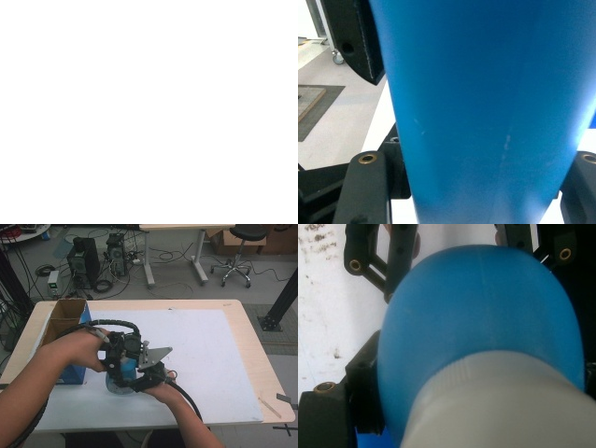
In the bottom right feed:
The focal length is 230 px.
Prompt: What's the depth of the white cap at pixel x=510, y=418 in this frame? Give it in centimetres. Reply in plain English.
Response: Measured from the camera, the white cap at pixel x=510, y=418 is 5.0 centimetres away.

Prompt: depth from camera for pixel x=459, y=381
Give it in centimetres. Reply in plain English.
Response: Pixel x=459, y=381 has a depth from the camera of 6.0 centimetres.

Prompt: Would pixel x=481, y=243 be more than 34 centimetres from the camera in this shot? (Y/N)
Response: N

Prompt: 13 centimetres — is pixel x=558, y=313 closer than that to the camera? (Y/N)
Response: Y

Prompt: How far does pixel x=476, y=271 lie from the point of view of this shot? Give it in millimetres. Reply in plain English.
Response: Relative to the camera, pixel x=476, y=271 sits at a depth of 80 millimetres.

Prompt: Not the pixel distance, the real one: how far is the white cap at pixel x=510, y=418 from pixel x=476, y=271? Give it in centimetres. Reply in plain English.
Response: Measured point to point, the white cap at pixel x=510, y=418 and pixel x=476, y=271 are 5.1 centimetres apart.

